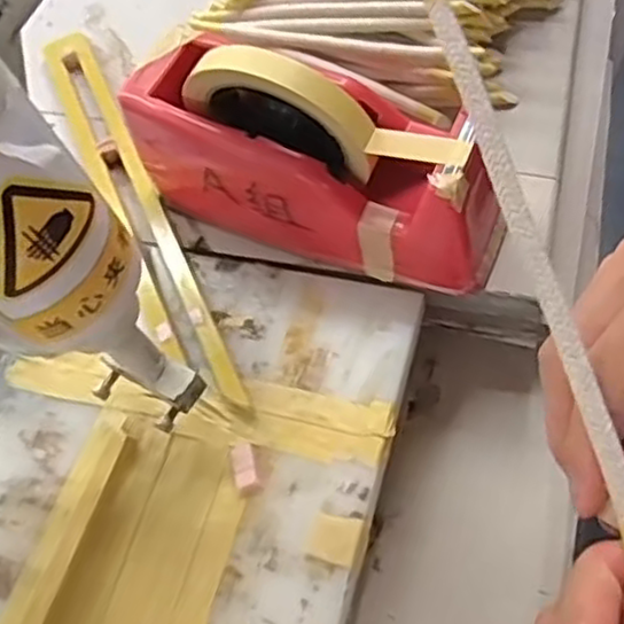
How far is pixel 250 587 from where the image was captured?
0.39 metres

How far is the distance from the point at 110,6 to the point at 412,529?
415mm

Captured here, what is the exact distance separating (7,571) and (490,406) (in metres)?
0.25

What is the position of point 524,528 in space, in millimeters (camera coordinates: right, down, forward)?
(116, 113, 429)

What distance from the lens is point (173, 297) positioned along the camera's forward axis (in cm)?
45.3

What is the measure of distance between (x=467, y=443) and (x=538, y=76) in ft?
0.76

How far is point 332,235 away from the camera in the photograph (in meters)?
0.42

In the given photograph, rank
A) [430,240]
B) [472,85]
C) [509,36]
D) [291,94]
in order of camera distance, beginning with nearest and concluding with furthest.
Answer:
1. [472,85]
2. [291,94]
3. [430,240]
4. [509,36]

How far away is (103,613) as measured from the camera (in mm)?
394

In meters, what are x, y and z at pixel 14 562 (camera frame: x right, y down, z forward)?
(-0.132, 0.109, 0.416)

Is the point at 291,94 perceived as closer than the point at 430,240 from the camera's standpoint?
Yes

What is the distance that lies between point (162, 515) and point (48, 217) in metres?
0.20

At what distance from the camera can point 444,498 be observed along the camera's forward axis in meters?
0.45

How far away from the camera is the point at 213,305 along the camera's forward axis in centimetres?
44.8

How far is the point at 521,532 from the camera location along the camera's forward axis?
1.408 ft

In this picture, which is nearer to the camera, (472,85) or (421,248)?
(472,85)

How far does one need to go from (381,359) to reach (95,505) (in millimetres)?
149

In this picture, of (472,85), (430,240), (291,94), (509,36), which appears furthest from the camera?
(509,36)

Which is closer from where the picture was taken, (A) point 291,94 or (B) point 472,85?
(B) point 472,85

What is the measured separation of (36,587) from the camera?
0.41 metres

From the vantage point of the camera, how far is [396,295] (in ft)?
1.41

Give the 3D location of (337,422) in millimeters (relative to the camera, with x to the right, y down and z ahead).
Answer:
(16, 52, 409)

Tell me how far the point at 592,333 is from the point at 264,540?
19.8cm
